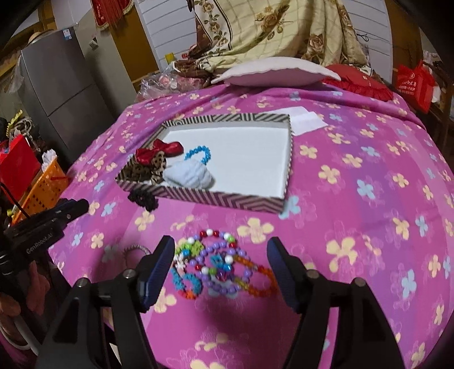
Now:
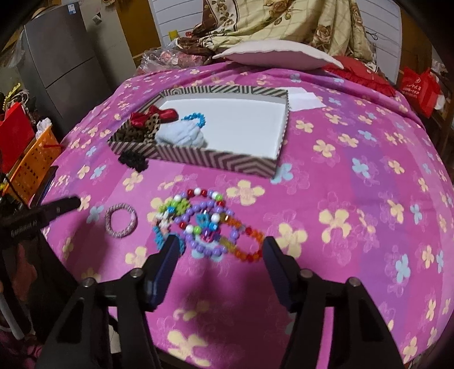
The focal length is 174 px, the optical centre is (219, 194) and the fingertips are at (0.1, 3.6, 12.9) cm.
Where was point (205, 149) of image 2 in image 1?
[213, 190]
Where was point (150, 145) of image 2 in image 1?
[158, 185]
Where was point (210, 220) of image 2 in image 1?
[224, 261]
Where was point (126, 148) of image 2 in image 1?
[135, 187]
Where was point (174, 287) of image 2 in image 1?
[195, 322]
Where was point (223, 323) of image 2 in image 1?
[241, 351]
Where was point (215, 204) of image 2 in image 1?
[227, 245]
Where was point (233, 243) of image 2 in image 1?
[246, 282]
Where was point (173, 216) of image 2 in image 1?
[188, 258]
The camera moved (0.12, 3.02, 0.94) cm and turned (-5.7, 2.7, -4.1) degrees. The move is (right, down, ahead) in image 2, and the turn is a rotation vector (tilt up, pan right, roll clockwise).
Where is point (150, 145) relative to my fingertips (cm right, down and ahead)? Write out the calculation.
In image 1: (158, 185)
Lens distortion: too large to triangulate
Depth ≈ 24.7 cm
Right of the camera ≈ -10.7 cm
Down from the camera ≈ -7.6 cm
Offset = (right, down, depth) − fingertips = (-10.7, -7.6, 24.7) − (0.1, 3.6, 12.9) = (-10.8, -11.2, 11.8) cm
Would the fingertips close on that exact spot? no
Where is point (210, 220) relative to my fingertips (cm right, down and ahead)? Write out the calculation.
In image 1: (224, 261)
Lens distortion: too large to triangulate
Depth ≈ 18.8 cm
Right of the camera = (x − centre x) × depth ÷ focal length = (210 − 219) × 18.8 ÷ 174 = -1.0 cm
Down from the camera = (y − centre y) × depth ÷ focal length = (220 − 194) × 18.8 ÷ 174 = 2.8 cm
Offset = (right, down, depth) − fingertips = (-1.0, 2.8, 18.8) − (0.1, 3.6, 12.9) = (-1.1, -0.8, 5.9) cm
Would the fingertips close on that exact spot? no
